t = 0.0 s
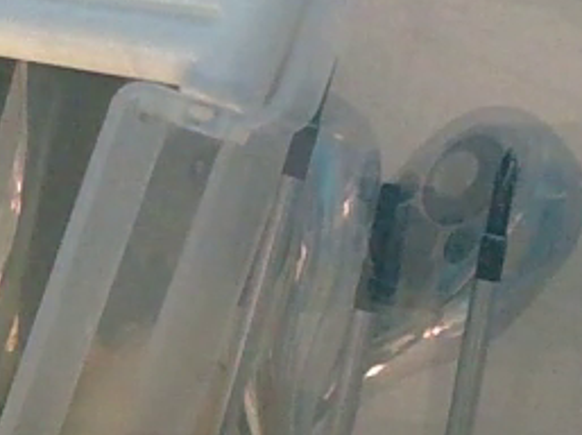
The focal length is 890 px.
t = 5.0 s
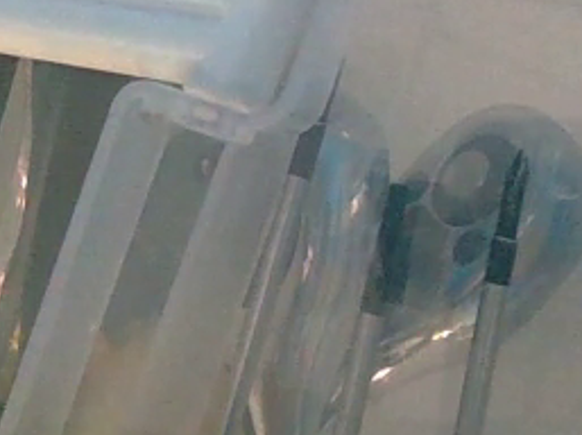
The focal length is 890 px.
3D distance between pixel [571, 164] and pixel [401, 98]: 0.041 m
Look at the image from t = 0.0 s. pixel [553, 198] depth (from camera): 0.193 m
